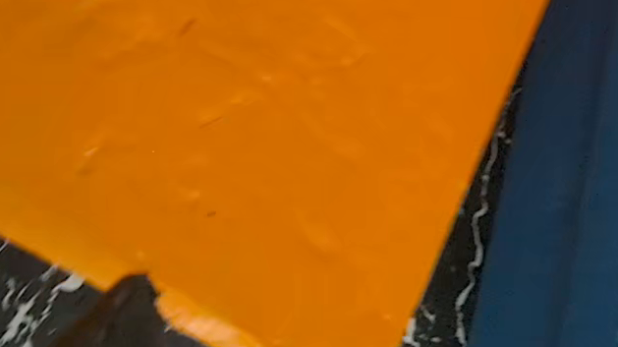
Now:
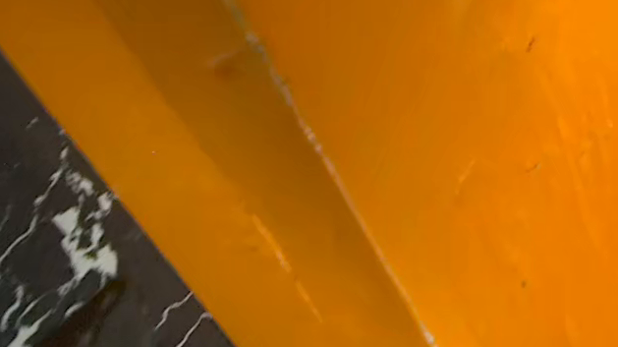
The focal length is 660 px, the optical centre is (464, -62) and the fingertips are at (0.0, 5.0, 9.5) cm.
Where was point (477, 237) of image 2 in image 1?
[124, 193]
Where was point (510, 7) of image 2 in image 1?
[142, 6]
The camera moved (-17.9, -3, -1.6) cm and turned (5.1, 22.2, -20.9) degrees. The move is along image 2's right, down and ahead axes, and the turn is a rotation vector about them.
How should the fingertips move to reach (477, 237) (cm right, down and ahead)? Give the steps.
Same point in image 1: (124, 193)
Lens distortion: small
Without the rotation = (124, 193) rotated by (-5.1, -22.2, 20.9) degrees = (-462, 120)
Parallax in x = -462 − 477 = -939 px
Pixels from centre = -462 − 464 = -926 px
Depth = (focal length × move right − pixels from centre × move ahead) / parallax = (660 × (-17.9) − (-926) × (-1.6)) / (-939) = (-11814 − 1481.6) / (-939) = -13295.6 / (-939) = 14.2 cm
Right of the camera ≈ 0.3 cm
Down from the camera ≈ 6.0 cm
From the fingertips = (right, down, depth) − fingertips = (0.3, 6.0, 14.2) − (0.0, 5.0, 9.5) = (0.3, 1.0, 4.7) cm
Would closing now pinch that exact spot? no
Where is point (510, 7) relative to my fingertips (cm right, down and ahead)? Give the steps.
Same point in image 1: (142, 6)
Lens distortion: small
Without the rotation = (142, 6) rotated by (-5.1, -22.2, 20.9) degrees = (-290, -121)
Parallax in x = -290 − 510 = -800 px
Pixels from centre = -290 − 464 = -754 px
Depth = (focal length × move right − pixels from centre × move ahead) / parallax = (660 × (-17.9) − (-754) × (-1.6)) / (-800) = (-11814 − 1206.4) / (-800) = -13020.4 / (-800) = 16.3 cm
Right of the camera = (x − centre x) × depth / focal length = (510 − 464) × 16.3 / 660 = 1.1 cm
Down from the camera = (y − centre y) × depth / focal length = (7 − (-62)) × 16.3 / 660 = 1.7 cm
From the fingertips = (right, down, depth) − fingertips = (1.1, 1.7, 16.3) − (0.0, 5.0, 9.5) = (1.1, -3.3, 6.8) cm
Would closing now pinch that exact spot? no
